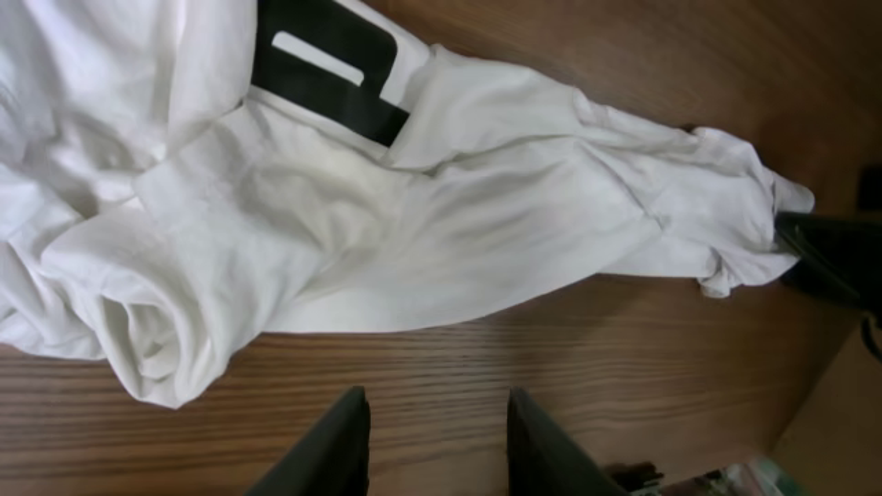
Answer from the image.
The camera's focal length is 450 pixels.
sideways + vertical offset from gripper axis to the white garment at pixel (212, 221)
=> left: 8.8 cm and up: 0.6 cm
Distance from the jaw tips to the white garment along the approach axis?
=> about 8.8 cm
